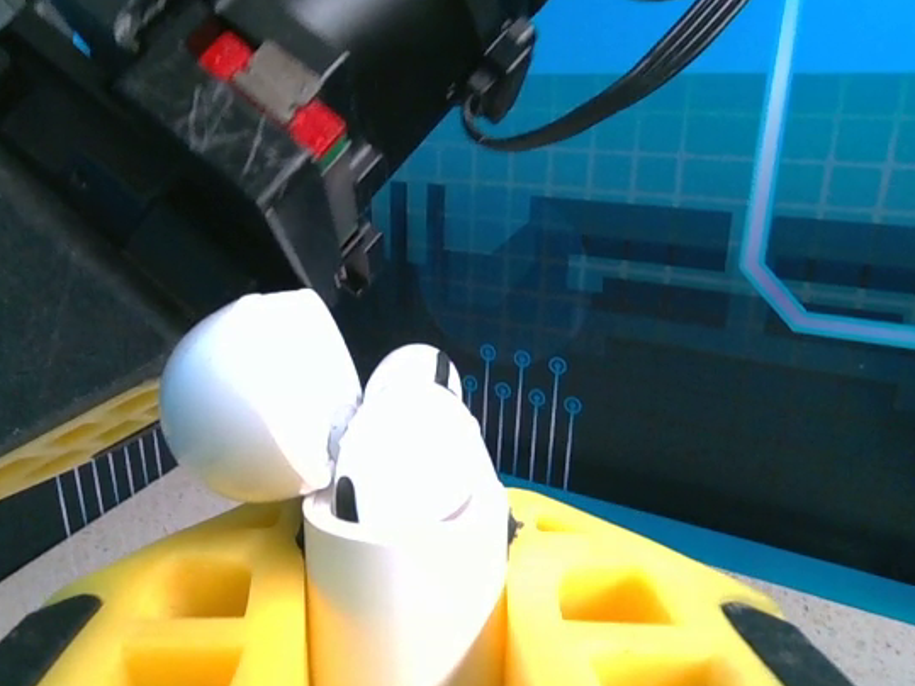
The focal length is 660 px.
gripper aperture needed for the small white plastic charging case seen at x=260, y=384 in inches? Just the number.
0.8
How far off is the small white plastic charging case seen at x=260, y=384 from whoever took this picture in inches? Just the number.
2.3
